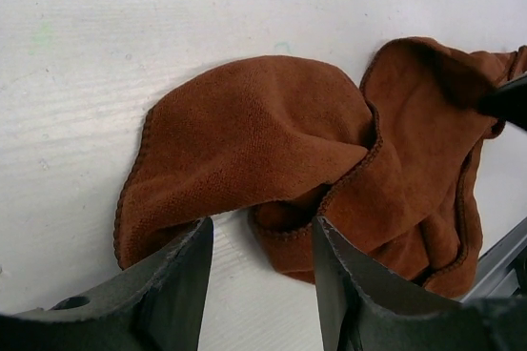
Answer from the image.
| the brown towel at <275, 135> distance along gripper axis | 4.2 cm |
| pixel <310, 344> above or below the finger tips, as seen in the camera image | below |
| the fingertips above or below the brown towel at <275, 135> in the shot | below |
